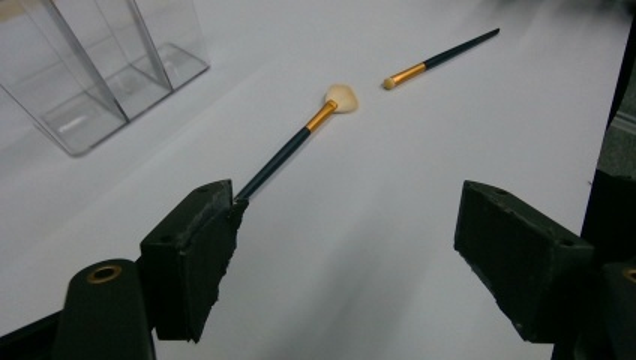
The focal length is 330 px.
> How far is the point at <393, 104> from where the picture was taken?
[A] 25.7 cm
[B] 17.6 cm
A
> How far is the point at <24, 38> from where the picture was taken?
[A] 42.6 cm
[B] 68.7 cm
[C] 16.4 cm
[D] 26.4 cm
C
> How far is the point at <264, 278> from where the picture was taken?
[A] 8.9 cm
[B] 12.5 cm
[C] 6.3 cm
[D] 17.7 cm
D
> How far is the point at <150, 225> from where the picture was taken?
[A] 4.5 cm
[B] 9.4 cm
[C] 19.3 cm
C
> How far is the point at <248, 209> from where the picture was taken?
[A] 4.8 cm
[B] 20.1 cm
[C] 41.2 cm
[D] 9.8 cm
B
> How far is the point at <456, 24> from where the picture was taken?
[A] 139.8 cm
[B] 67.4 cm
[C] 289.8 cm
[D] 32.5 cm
D
